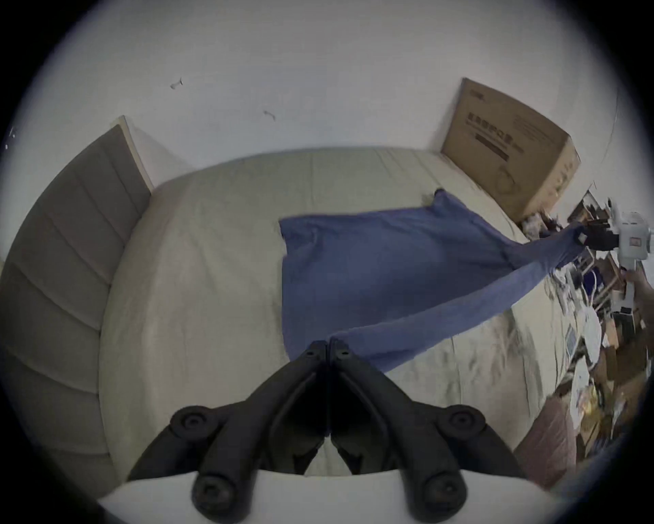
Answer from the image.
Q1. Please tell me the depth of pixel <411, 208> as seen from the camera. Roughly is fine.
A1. 503 mm

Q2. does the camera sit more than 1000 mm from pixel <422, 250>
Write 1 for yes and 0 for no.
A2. 0

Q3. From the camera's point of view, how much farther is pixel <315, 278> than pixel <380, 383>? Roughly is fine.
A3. 299 mm

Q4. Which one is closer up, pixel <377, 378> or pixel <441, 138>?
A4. pixel <377, 378>

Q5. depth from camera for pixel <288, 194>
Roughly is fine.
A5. 519 mm

